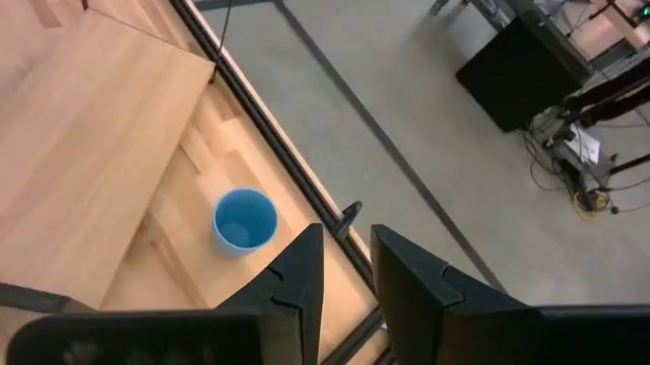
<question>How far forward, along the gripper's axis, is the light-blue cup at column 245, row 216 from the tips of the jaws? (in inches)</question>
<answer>12.9</answer>
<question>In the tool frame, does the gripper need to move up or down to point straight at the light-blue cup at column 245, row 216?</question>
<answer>down</answer>
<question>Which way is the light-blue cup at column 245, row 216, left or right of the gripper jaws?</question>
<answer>left</answer>
